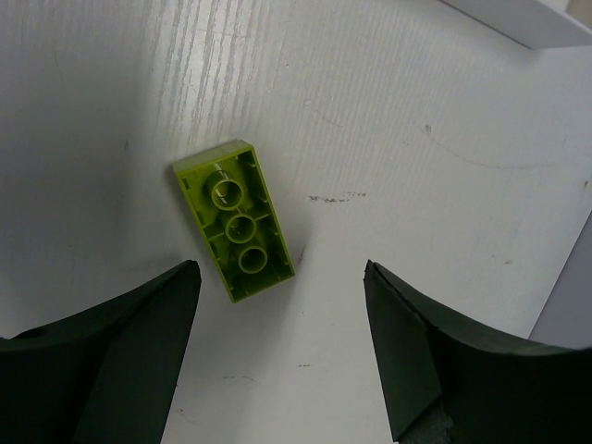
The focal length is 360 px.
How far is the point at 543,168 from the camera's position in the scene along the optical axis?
0.24 m

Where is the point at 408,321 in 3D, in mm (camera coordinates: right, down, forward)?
(28, 24, 91)

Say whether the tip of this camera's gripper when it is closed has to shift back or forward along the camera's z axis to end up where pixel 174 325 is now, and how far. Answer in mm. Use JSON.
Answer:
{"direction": "back", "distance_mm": 31}

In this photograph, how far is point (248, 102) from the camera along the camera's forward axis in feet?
0.51

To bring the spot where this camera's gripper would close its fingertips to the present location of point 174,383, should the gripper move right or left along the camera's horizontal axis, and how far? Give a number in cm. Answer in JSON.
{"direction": "left", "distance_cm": 3.5}

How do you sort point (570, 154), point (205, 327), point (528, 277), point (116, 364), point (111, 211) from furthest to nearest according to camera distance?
1. point (528, 277)
2. point (570, 154)
3. point (205, 327)
4. point (111, 211)
5. point (116, 364)

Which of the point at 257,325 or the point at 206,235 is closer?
the point at 206,235

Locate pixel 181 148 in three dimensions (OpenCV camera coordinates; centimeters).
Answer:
(-4.8, -3.3, 15.3)

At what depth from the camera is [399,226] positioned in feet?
0.69

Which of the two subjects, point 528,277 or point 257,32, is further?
point 528,277

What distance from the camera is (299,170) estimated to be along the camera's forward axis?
0.18 metres

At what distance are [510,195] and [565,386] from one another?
22.2cm

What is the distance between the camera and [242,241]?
0.504ft

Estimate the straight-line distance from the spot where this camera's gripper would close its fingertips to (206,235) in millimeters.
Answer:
34

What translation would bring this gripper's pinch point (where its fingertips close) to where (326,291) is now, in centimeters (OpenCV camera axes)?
(2.3, 2.0, 5.8)

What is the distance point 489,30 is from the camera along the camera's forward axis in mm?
187

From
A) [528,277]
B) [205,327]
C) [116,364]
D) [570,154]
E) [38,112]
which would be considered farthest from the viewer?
[528,277]

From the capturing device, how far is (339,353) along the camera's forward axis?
229 mm

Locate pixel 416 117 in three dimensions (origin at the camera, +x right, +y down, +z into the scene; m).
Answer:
(0.063, -0.058, 0.189)

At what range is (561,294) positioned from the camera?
0.29 meters

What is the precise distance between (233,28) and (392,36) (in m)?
0.07

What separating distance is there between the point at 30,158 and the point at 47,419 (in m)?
0.11

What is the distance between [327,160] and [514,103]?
122 mm

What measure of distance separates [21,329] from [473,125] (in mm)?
246

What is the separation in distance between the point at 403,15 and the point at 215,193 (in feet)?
0.40

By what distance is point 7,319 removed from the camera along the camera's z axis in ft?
0.49

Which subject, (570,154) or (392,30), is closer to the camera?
(392,30)
